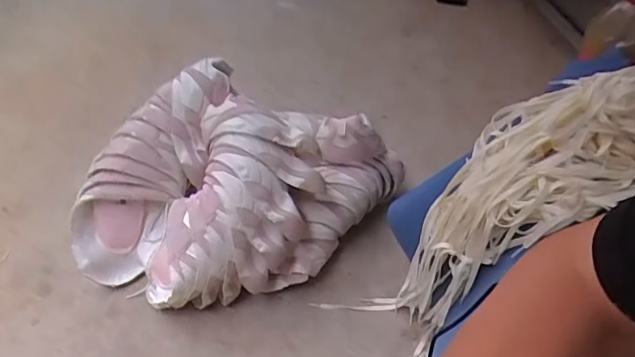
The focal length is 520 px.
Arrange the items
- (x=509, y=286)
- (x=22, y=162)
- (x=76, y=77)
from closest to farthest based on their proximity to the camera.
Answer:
1. (x=509, y=286)
2. (x=22, y=162)
3. (x=76, y=77)

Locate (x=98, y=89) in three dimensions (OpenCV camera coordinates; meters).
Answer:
(-0.738, -0.300, 1.741)

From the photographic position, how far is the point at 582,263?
0.276 m

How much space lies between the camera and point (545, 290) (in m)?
0.277

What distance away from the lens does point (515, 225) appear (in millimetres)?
634

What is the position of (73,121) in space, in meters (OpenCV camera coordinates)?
(-0.776, -0.181, 1.647)

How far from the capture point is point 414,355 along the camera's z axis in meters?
0.827

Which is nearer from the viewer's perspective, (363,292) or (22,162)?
(363,292)

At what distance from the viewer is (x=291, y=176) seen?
0.850 meters

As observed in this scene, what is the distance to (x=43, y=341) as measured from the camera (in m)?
0.866

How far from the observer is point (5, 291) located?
0.948m

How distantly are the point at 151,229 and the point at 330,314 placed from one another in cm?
35.6

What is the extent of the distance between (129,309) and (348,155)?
0.487 meters

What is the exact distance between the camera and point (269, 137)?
0.858m

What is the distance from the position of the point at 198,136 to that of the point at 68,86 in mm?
1070

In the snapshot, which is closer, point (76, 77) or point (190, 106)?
point (190, 106)

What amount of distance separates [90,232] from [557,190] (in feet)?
2.490

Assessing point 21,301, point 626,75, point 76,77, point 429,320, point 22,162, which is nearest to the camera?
point 626,75

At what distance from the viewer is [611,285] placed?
25.7 cm

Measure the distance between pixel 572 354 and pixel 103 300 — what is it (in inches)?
33.18

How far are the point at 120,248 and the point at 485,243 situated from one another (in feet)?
2.068

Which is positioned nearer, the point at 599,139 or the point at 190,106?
the point at 599,139

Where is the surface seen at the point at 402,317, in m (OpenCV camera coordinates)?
(0.147, 0.240, 0.895)
